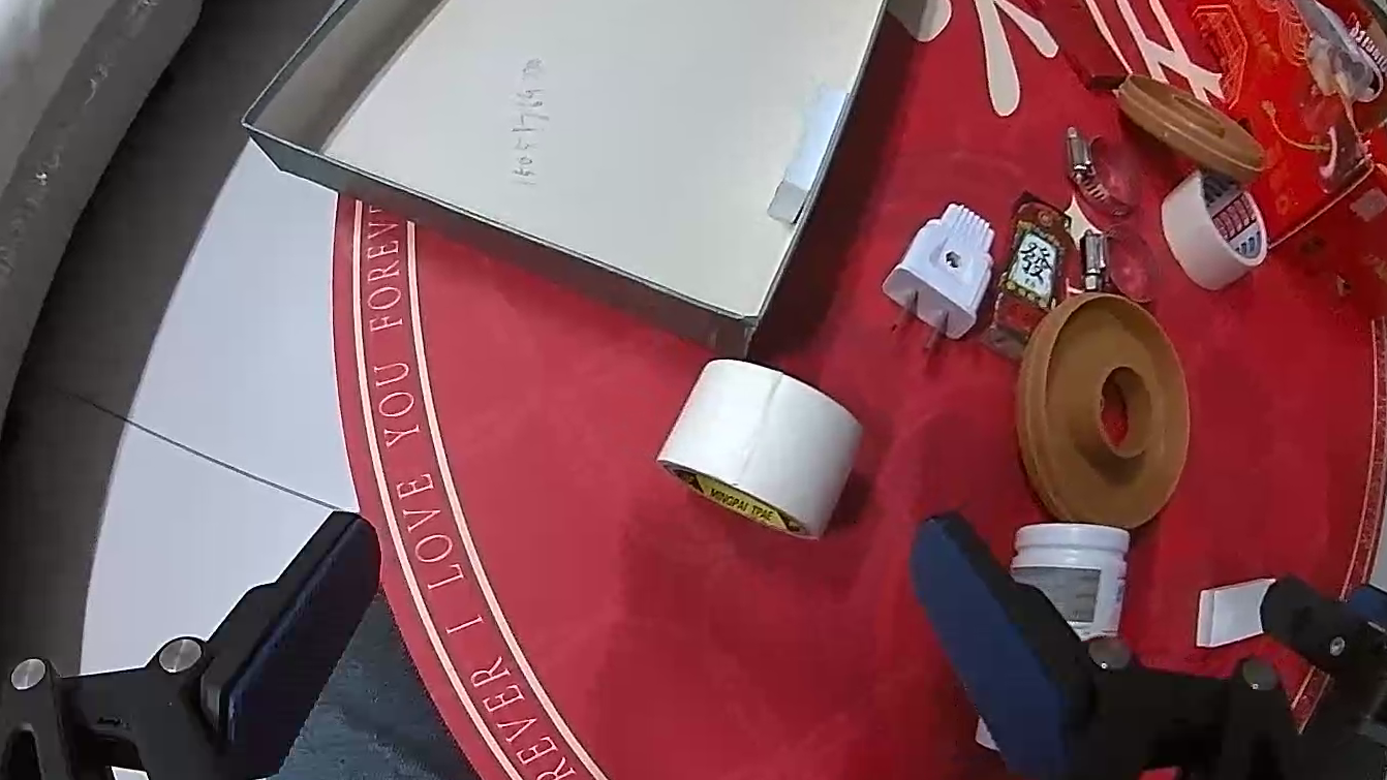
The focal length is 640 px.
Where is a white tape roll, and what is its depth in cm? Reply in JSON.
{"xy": [765, 445], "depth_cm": 14.2}
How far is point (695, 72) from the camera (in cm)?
23.3
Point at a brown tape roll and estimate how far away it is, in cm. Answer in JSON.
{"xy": [1099, 343], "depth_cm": 18.1}
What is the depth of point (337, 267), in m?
0.214
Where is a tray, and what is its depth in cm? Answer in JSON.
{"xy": [576, 78], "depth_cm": 23.4}
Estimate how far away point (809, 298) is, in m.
0.205
